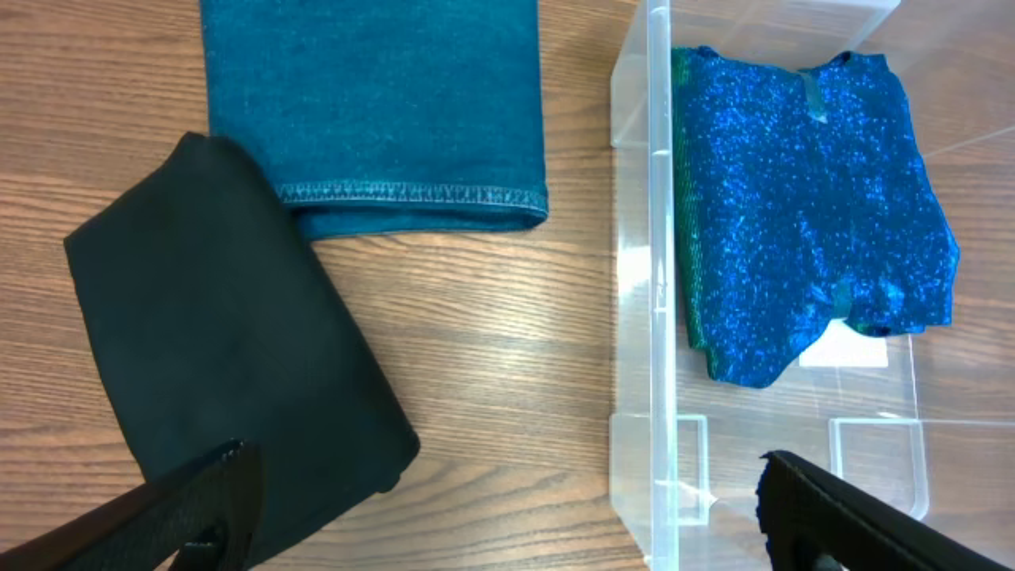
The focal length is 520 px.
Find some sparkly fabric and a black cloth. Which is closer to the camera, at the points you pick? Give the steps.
Sparkly fabric: at (815, 240), depth ≈ 35.7 cm
Black cloth: at (233, 357), depth ≈ 29.9 cm
Compare the depths: 29.9 < 35.7
Closer to the camera: black cloth
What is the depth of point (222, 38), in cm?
32.5
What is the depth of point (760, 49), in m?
0.383
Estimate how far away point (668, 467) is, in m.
0.235
